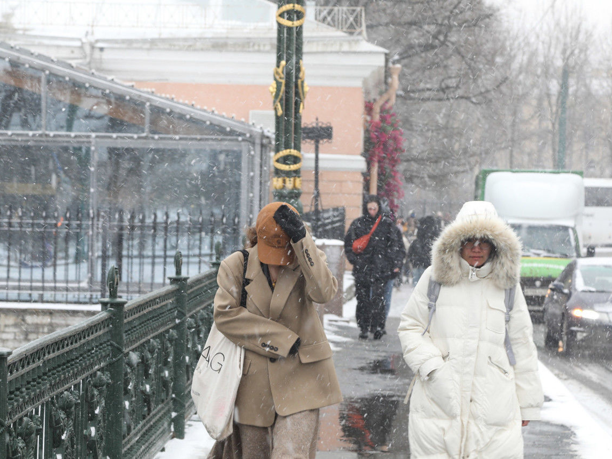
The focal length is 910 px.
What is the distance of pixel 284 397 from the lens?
406 cm

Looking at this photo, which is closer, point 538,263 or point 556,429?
point 556,429

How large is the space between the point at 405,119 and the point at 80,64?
16574mm

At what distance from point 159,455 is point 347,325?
7.71 metres

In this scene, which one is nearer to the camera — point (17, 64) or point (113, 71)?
point (17, 64)

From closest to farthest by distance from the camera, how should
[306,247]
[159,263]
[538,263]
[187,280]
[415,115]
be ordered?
1. [306,247]
2. [187,280]
3. [159,263]
4. [538,263]
5. [415,115]

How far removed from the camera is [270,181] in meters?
17.9

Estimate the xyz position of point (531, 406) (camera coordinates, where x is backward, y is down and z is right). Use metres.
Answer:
(-4.35, 0.85, 1.09)

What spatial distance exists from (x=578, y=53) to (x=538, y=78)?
10.3ft

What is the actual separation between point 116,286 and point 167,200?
1009 centimetres

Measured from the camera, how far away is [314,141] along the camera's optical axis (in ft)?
64.1

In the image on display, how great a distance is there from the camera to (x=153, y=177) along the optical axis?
569 inches

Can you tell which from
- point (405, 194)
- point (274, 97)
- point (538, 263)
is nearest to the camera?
point (274, 97)

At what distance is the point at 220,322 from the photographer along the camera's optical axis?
4.05 metres

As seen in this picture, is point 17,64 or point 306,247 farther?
point 17,64

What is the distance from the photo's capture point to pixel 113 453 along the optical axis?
466 cm

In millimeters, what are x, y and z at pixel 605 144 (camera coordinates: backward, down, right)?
(-71320, -6689, 23698)

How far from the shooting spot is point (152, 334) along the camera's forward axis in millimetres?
5494

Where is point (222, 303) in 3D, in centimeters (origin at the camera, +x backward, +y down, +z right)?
(-408, 33, -37)

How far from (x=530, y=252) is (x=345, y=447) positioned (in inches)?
472

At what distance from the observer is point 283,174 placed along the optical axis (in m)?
9.26

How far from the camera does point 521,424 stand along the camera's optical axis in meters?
4.38

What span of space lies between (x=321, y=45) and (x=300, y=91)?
1233cm
